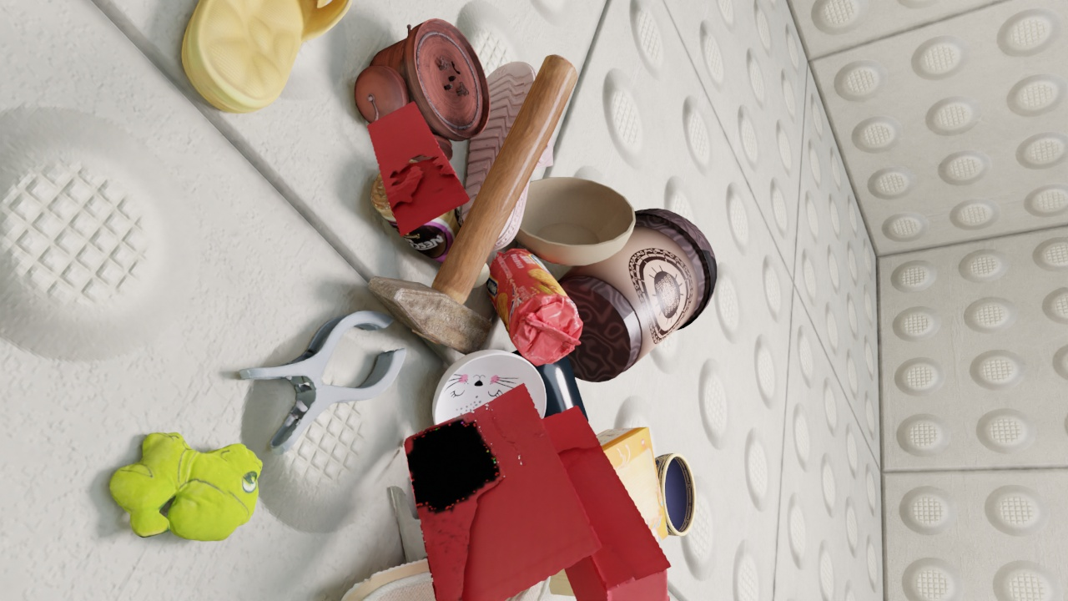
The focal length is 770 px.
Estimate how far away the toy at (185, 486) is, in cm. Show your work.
Opposite edges: (109, 486), (257, 486)
Physical size parallel to the image plane: about 10.1 cm
Size in the image = 257 - 109 = 148 px
Distance from the camera = focal length * physical size / size in the image = 770 * 10.1 / 148 = 52.5 cm
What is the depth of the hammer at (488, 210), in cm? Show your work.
Opposite edges: (577, 73), (389, 310)
Physical size parallel to the image plane: about 28.8 cm
Size in the image = sqrt((577 - 389)^2 + (310 - 73)^2) = 303 px
Distance from the camera = focal length * physical size / size in the image = 770 * 28.8 / 303 = 73.2 cm
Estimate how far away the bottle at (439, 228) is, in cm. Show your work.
Opposite edges: (370, 193), (489, 269)
Physical size parallel to the image plane: about 14.0 cm
Size in the image = sqrt((489 - 370)^2 + (269 - 193)^2) = 141 px
Distance from the camera = focal length * physical size / size in the image = 770 * 14.0 / 141 = 76.5 cm
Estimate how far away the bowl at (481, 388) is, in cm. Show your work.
Opposite edges: (433, 396), (545, 388)
Physical size parallel to the image plane: about 11.2 cm
Size in the image = sqrt((545 - 433)^2 + (396 - 388)^2) = 112 px
Distance from the camera = focal length * physical size / size in the image = 770 * 11.2 / 112 = 77.0 cm
